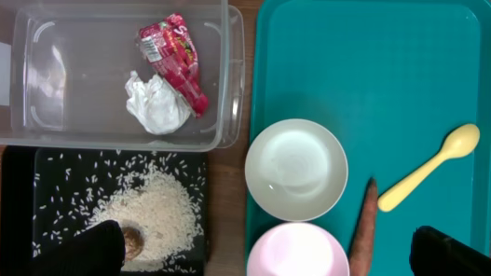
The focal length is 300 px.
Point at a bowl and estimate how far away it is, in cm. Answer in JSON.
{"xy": [297, 163], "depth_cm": 39.8}
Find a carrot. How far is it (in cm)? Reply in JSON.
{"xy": [361, 252], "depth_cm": 37.3}
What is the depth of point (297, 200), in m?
0.385
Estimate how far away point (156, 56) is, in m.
0.382
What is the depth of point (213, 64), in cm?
40.6
